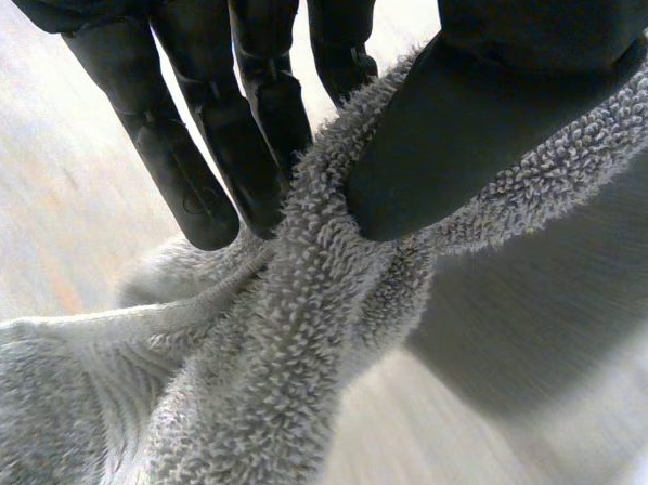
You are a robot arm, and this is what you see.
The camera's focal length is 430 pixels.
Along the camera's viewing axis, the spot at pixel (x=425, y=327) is 55.8 centimeters out.
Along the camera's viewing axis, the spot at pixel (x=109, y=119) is 61.4 centimeters out.
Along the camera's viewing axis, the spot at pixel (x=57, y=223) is 56.7 centimeters out.
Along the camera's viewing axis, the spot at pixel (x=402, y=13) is 71.6 centimeters out.
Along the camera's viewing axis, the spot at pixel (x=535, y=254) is 59.8 centimeters out.
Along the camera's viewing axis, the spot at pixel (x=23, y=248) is 55.6 centimeters out.
